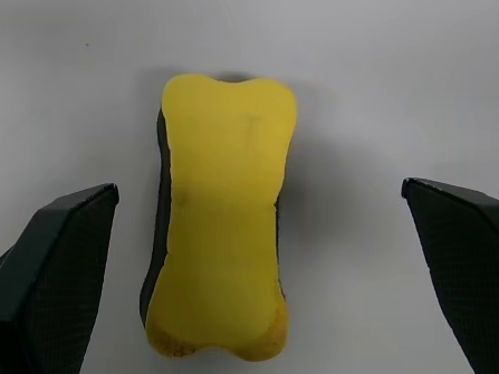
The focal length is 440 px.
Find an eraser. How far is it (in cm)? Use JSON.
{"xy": [218, 214], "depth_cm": 11.4}
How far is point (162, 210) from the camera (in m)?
0.128
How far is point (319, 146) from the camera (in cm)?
14.0
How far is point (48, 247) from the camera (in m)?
0.068
